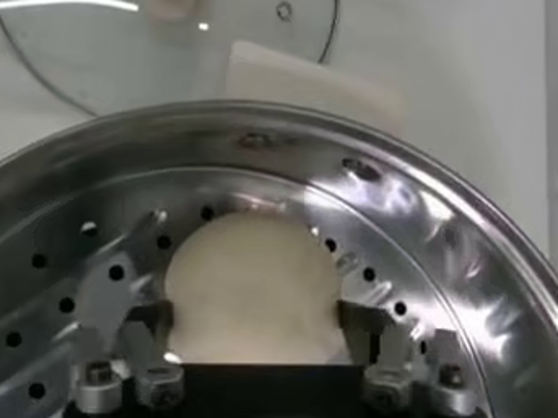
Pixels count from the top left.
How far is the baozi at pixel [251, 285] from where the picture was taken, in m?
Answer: 0.236 m
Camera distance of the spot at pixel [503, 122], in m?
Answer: 0.498 m
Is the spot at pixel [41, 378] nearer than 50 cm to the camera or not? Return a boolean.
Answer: true
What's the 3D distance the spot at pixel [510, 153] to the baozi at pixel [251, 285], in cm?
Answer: 34.8 cm
